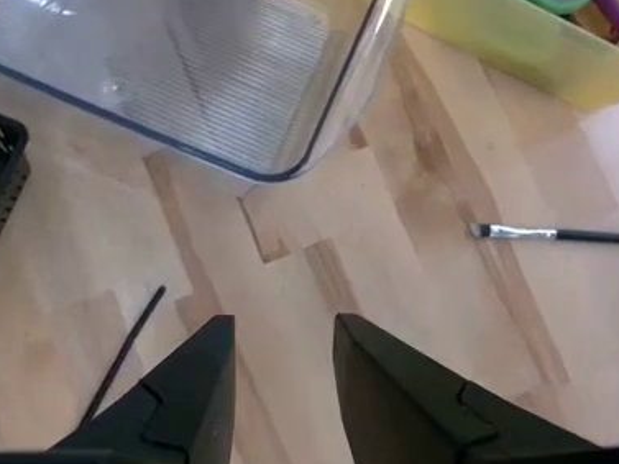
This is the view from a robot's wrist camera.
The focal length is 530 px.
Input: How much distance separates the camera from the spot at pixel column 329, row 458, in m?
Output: 0.307
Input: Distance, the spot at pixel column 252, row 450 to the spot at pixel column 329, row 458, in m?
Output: 0.045
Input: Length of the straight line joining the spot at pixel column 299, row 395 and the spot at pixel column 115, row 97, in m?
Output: 0.211
